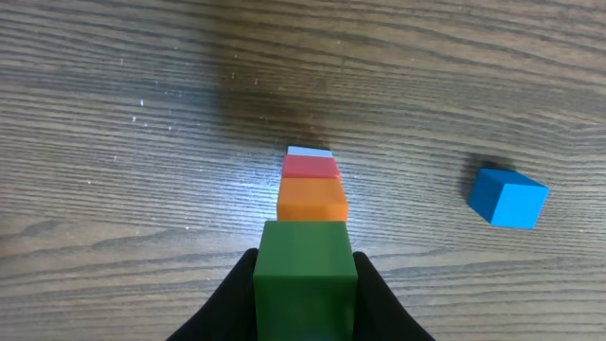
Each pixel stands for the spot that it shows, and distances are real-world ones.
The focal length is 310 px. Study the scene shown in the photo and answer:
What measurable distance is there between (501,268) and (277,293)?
20.2 centimetres

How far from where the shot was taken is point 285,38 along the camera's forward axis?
0.165 metres

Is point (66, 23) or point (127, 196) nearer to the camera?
point (66, 23)

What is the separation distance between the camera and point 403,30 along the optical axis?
0.165 metres

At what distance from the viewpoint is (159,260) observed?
0.682ft

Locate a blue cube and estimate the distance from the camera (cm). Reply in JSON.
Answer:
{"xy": [508, 198], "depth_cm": 16.9}

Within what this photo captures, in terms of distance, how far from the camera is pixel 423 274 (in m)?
0.216

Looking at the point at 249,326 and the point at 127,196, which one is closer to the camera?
the point at 249,326

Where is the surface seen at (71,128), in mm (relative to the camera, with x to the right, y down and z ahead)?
(-133, -26, 178)

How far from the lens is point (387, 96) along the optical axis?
0.176 m

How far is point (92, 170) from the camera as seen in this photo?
186 millimetres

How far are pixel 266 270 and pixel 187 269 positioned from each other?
0.150 m

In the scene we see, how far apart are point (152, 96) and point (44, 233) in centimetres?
12.0

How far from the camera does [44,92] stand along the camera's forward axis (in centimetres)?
17.1

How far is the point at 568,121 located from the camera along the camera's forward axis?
18.3 cm

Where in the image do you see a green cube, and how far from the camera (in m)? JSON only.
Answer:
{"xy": [305, 270], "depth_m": 0.082}

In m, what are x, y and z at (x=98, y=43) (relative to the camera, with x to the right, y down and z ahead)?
(-0.109, -0.070, 0.164)

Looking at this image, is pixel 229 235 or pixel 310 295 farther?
pixel 229 235

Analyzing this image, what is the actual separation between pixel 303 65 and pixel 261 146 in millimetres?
51
